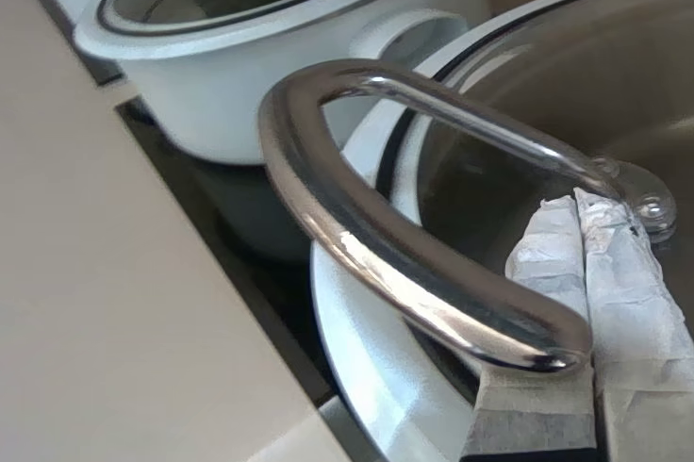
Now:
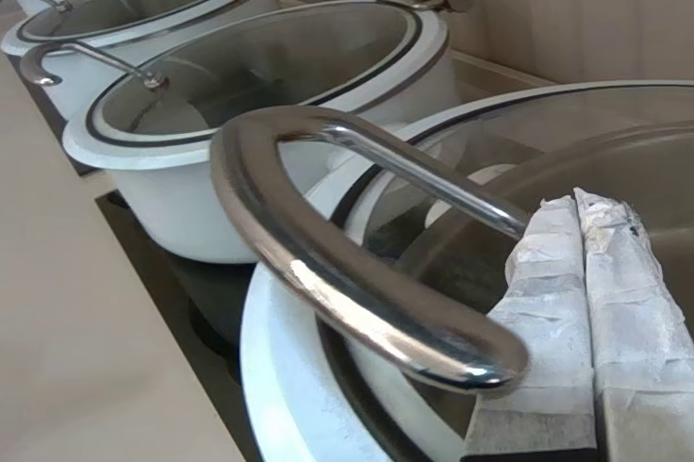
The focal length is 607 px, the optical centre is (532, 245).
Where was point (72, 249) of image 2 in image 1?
[94, 155]
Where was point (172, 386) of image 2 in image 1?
[201, 282]
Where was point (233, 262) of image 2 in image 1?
[253, 163]
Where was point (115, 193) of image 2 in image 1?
[134, 101]
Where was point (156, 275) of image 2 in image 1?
[179, 178]
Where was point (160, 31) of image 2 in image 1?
out of view
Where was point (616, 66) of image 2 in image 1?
out of view
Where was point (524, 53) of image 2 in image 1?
out of view
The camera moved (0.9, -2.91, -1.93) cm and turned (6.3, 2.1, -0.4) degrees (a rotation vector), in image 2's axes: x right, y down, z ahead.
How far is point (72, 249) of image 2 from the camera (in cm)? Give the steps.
In image 1: (94, 155)
Lens distortion: too large to triangulate
Estimated depth ~ 57.0 cm
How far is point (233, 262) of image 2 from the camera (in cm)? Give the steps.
In image 1: (253, 163)
Lens distortion: small
Without the rotation = (253, 163) rotated by (-6.3, -2.1, 0.4) degrees = (229, 227)
Shift in y = 227 - 262 = -35 px
Pixels from centre = 227 - 245 = -18 px
Depth = (focal length * move down - pixels from centre * move ahead) / shift = (607 * (-2.91) - (-18) * (-1.93)) / (-35) = (-1766.37 - 34.74) / (-35) = -1801.11 / (-35) = 51.5 cm
